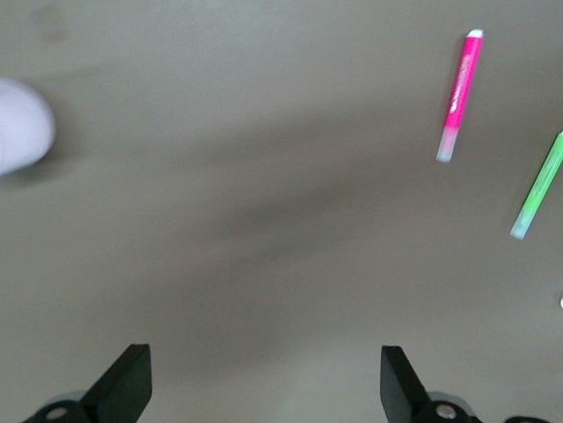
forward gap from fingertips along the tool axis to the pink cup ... 6.0 inches
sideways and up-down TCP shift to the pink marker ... 7.3 inches right / 6.2 inches up
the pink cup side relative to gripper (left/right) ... left
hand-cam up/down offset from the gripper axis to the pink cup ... 4.3 inches up
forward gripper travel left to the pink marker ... 10.1 inches
